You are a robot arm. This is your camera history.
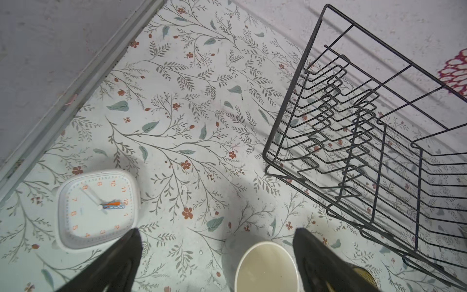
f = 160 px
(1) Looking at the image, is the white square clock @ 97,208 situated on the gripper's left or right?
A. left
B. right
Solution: A
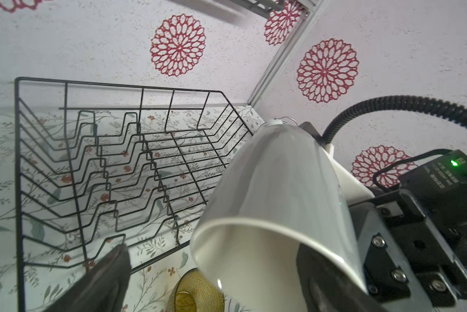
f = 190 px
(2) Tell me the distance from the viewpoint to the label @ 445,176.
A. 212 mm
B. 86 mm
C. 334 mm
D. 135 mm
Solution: D
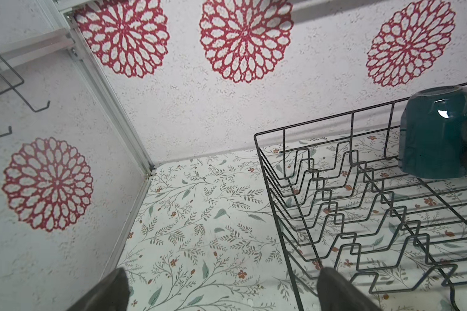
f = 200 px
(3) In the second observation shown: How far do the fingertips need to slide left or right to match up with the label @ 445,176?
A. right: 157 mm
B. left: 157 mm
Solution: A
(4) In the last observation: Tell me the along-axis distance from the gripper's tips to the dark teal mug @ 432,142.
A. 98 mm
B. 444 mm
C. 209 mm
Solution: C
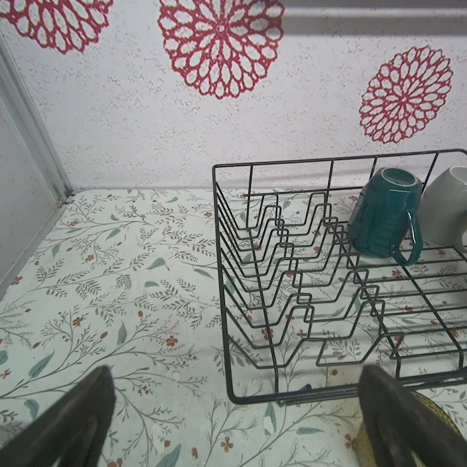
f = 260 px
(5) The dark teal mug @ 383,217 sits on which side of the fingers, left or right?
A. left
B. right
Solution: B
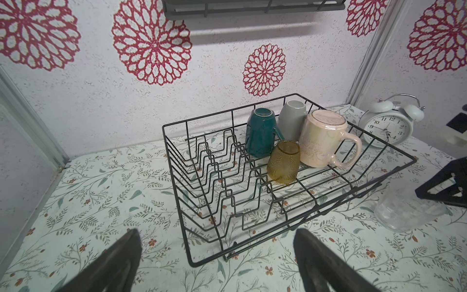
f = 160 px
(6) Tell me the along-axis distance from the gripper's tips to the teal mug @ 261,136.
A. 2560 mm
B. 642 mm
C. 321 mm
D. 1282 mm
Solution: C
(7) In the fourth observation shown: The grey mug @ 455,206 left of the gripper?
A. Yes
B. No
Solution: B
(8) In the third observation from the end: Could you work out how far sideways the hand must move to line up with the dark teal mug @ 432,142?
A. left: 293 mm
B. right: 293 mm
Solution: B
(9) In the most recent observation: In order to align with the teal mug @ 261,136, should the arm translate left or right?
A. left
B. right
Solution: B
